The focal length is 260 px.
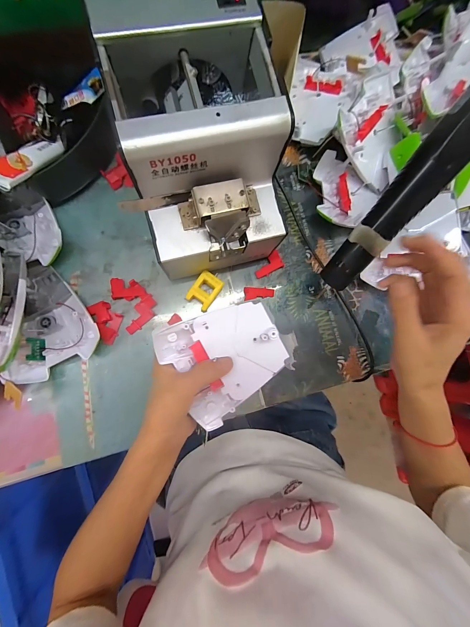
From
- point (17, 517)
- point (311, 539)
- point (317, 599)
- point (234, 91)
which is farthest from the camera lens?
point (17, 517)

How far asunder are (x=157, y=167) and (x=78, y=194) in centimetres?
17.7

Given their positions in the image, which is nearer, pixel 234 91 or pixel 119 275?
pixel 234 91

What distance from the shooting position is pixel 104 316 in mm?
285

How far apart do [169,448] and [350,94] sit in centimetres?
44.2

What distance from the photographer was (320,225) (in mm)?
336

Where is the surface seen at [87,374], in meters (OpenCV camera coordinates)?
(-0.167, 0.069, 0.291)

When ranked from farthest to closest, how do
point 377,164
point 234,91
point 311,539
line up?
point 377,164 → point 234,91 → point 311,539

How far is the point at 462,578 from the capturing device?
0.589 feet

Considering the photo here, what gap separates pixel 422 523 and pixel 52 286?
42.2 centimetres

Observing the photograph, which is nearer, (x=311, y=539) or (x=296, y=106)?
(x=311, y=539)

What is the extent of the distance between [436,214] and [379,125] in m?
0.123

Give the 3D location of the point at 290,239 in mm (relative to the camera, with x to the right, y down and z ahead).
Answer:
(71, -95, 330)

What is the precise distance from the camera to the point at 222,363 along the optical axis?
0.226 metres

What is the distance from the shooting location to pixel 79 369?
0.291m

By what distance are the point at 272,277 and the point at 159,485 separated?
0.259 m

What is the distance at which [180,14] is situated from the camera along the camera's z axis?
18.4 cm

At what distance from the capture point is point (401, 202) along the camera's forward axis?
0.759ft

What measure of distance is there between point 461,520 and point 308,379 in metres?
0.179

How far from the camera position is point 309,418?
0.428 meters

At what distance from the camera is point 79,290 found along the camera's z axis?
0.296 meters

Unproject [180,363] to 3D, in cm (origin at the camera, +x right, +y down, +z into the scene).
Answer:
(-5.1, 4.7, 24.0)
